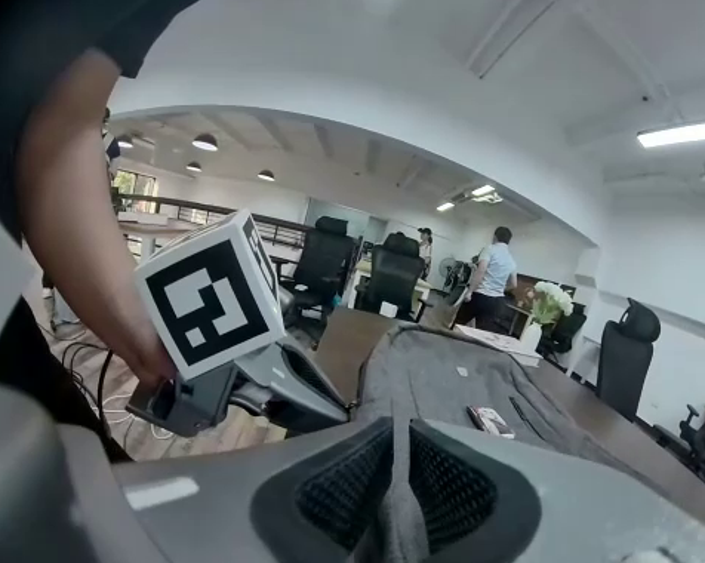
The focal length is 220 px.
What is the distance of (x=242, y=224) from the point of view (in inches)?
4.70

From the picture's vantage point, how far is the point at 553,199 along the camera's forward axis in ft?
6.70

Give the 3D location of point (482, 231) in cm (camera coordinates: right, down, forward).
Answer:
(302.4, -127.0, 474.5)

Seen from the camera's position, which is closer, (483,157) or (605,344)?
(605,344)

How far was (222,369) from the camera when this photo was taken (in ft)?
0.37

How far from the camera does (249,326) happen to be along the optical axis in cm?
11.3

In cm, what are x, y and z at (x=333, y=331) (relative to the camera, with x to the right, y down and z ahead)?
(-4.5, 11.3, 51.4)

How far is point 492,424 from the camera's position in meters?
0.19

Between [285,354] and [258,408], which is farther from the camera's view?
[285,354]

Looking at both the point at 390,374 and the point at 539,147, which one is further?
the point at 539,147

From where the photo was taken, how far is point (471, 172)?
2145 millimetres

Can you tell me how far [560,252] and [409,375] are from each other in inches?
176.65

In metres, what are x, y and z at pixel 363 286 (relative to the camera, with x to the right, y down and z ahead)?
(0.096, 0.044, 2.007)

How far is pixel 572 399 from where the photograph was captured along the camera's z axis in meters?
0.34

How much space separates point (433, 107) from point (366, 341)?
8.634 ft

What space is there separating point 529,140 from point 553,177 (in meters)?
0.56

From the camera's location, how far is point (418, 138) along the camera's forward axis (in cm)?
206.7

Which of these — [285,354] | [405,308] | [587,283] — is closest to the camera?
[285,354]

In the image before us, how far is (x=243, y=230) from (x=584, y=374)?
157.04 inches

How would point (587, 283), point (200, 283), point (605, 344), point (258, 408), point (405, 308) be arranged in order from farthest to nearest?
1. point (587, 283)
2. point (405, 308)
3. point (605, 344)
4. point (258, 408)
5. point (200, 283)

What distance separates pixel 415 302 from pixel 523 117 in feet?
8.69

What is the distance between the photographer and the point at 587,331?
6.864ft

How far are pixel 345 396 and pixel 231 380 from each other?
0.21 m
